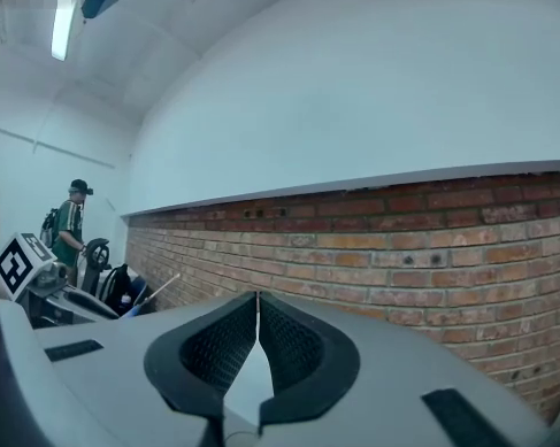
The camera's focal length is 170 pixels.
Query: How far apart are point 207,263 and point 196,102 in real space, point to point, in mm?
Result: 1220 mm
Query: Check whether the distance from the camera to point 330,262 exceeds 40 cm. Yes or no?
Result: yes
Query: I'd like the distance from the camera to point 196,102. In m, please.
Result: 1.080 m
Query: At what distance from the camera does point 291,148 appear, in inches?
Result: 23.5 in
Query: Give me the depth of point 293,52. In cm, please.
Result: 65.3 cm
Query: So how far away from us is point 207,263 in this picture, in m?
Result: 0.962 m
